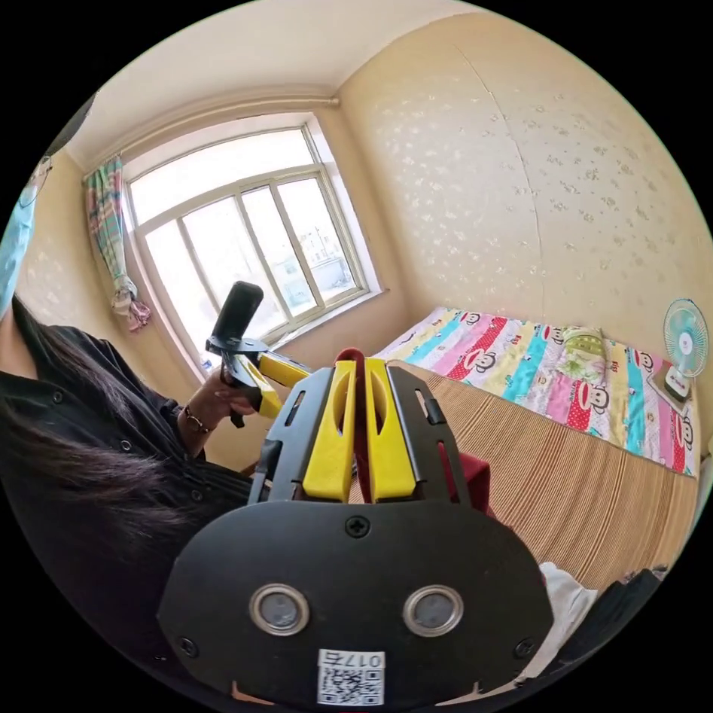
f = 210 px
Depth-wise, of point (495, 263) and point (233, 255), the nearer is point (495, 263).
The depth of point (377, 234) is 1.80 meters.
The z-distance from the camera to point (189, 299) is 1.31 meters.
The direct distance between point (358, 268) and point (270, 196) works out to 1.05 meters.
